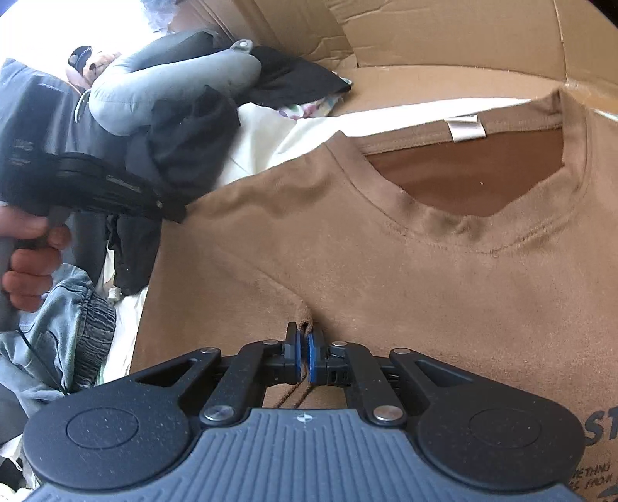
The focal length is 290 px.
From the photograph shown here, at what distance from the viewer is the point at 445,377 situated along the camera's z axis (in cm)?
7.3

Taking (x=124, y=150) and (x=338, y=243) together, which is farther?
(x=124, y=150)

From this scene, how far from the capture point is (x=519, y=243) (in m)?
0.121

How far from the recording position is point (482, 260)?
0.434 ft

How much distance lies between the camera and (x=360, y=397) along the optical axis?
0.063 metres

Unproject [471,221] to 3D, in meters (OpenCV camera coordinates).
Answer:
(0.097, -0.024, 0.144)

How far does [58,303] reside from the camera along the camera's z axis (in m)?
0.251

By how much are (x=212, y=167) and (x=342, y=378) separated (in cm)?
23.6

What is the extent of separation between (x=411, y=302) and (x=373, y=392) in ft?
0.299

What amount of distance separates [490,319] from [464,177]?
0.093 meters

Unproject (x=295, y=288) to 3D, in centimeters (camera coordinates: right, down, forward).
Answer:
(-0.4, 1.6, 18.1)

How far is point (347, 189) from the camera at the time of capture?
0.661 ft

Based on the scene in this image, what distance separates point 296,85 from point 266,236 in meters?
0.243

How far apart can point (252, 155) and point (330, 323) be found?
18.0 centimetres

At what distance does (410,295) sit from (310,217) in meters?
0.093

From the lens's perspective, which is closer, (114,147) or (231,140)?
(231,140)

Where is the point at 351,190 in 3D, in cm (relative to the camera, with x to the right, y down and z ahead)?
(3.5, -5.1, 19.9)

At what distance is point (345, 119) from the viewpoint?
25.5 cm

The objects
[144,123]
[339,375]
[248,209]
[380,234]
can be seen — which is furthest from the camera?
[144,123]

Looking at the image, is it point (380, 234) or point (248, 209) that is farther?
point (248, 209)

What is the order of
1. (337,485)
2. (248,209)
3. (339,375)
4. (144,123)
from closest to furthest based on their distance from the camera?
(337,485), (339,375), (248,209), (144,123)

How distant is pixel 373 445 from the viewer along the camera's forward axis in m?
0.046

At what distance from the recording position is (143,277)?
0.274m
